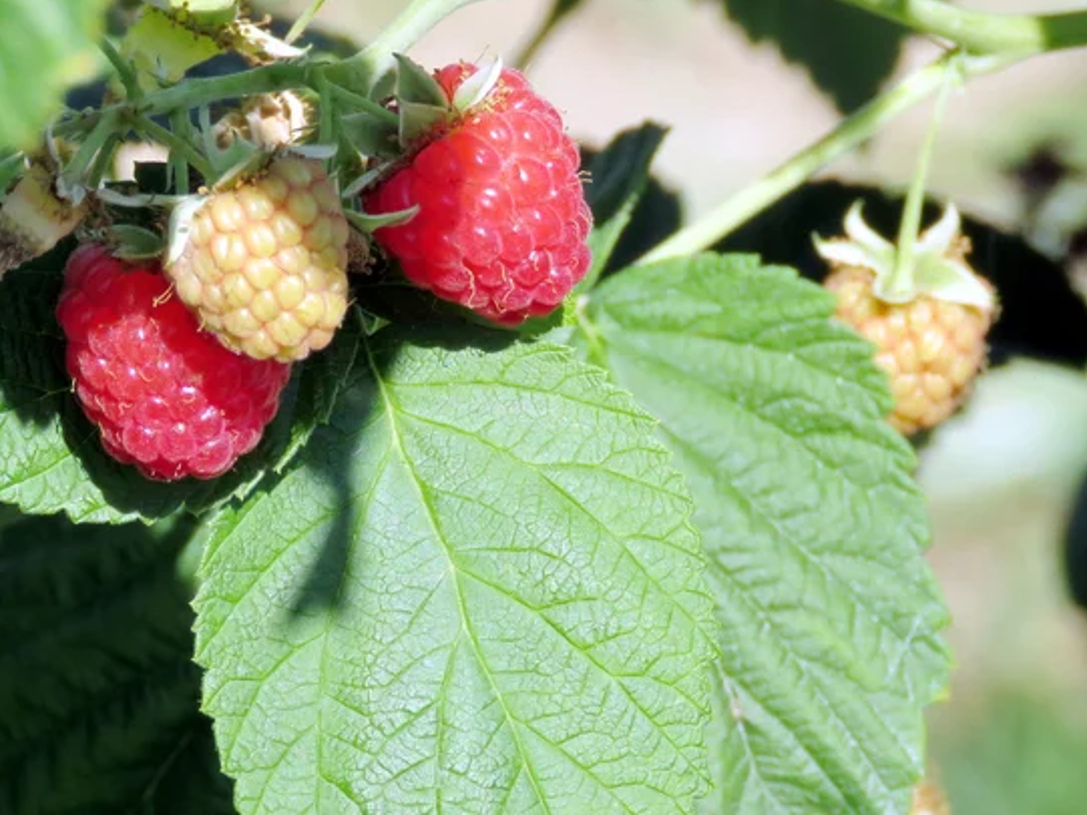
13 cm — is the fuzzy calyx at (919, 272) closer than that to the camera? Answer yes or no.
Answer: no
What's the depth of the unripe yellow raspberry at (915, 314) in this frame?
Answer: around 23.1 cm
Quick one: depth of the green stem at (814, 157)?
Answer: around 22.2 cm
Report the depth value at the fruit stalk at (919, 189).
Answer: around 22.4 cm
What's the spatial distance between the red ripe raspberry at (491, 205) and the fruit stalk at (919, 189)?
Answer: around 5.3 cm
